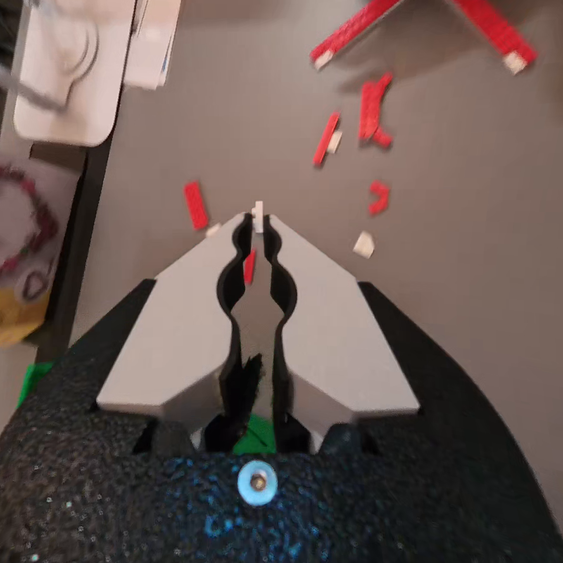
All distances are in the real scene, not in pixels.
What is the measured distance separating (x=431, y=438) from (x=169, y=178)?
1.161 feet

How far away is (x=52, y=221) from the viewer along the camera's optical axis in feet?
1.19

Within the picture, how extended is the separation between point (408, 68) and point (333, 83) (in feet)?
0.21

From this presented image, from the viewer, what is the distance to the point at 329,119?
0.985ft

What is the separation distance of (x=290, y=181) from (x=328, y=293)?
0.25m

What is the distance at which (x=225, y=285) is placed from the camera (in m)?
0.10

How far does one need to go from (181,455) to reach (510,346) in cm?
30.1

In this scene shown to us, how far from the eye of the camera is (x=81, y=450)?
5.7 cm

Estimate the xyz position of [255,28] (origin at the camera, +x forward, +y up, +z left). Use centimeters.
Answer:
(31.6, 26.1, 2.9)

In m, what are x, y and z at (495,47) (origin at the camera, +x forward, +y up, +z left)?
(0.269, 0.192, -0.172)

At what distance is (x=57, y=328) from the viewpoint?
39.8cm

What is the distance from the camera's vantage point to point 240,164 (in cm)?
33.0

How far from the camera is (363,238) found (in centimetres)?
30.5

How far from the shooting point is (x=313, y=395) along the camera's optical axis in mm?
71

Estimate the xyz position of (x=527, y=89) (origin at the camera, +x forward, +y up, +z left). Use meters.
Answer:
(0.270, 0.156, -0.193)

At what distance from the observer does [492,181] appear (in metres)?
0.28
